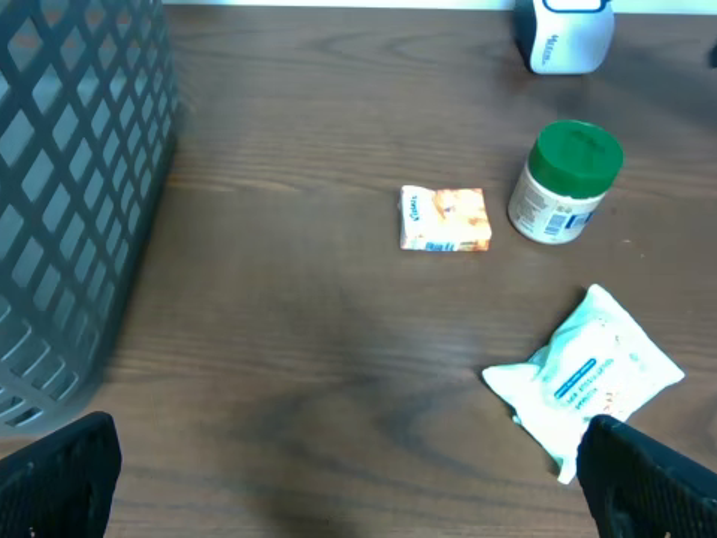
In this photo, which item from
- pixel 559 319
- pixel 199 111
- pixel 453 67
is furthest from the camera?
pixel 453 67

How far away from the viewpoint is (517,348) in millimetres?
368

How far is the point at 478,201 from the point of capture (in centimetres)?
41.6

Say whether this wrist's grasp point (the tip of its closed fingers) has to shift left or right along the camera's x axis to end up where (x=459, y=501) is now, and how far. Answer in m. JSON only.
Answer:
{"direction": "right", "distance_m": 0.067}

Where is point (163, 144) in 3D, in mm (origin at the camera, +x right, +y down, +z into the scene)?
(-172, -110, 421)

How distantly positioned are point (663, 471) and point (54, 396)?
12.09 inches

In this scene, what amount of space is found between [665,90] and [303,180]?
1.436 feet

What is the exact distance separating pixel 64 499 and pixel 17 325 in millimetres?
183

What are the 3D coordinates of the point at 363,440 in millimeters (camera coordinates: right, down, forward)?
(3, 114, 324)

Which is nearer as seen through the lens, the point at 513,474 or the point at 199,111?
the point at 513,474

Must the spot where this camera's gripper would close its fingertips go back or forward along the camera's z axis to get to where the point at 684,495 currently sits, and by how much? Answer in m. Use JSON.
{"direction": "back", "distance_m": 0.028}

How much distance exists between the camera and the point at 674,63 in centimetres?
59.8

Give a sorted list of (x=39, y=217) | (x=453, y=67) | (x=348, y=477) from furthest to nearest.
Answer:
(x=453, y=67)
(x=348, y=477)
(x=39, y=217)

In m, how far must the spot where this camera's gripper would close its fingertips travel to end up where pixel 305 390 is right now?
0.26

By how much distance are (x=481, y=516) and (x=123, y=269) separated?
294mm

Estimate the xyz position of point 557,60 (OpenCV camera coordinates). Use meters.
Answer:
(0.227, -0.238, 0.555)

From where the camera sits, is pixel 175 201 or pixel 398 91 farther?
pixel 398 91

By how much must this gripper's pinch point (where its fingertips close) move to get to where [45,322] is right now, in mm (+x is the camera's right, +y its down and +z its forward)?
(-159, -6, 151)

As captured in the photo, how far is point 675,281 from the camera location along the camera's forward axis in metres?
0.41

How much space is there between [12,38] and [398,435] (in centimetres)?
30.1

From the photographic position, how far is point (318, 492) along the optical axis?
0.30m

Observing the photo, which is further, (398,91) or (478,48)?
(478,48)

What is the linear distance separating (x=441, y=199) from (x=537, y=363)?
0.505 feet

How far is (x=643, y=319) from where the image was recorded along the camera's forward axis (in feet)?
1.27

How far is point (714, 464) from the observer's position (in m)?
0.33

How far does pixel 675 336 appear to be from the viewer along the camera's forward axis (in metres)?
0.38

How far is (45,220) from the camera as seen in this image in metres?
0.24
